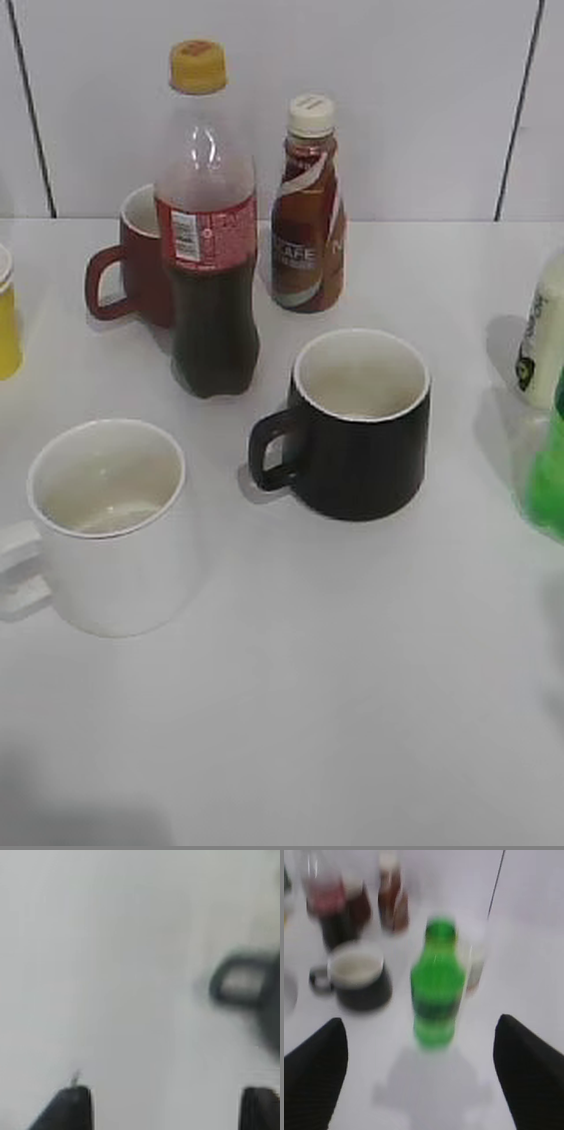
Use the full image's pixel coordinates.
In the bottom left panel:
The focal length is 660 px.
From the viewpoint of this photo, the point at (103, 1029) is 45.1 cm away.
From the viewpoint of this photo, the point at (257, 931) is 51.0 cm away.
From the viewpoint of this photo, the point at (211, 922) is 51.4 cm away.
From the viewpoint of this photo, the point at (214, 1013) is 46.2 cm away.
